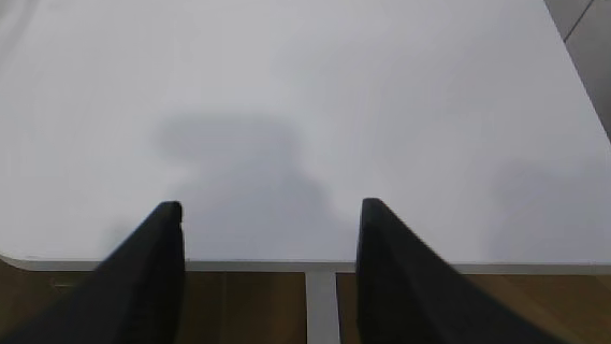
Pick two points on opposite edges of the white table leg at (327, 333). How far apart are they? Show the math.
Real size ≈ 5.9 cm
Opposite edges: (307, 335), (339, 333)
Size in the image = √((339 - 307)² + (335 - 333)²) = 32 px
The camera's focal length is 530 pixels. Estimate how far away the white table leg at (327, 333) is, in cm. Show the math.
Depth = focal length × real size / size in the image = 530 × 5.9 / 32 = 97.7 cm
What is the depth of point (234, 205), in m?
0.33
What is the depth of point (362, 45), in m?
0.41
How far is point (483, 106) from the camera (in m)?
0.38
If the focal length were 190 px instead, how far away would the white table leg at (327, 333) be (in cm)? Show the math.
Depth = focal length × real size / size in the image = 190 × 5.9 / 32 = 35.0 cm
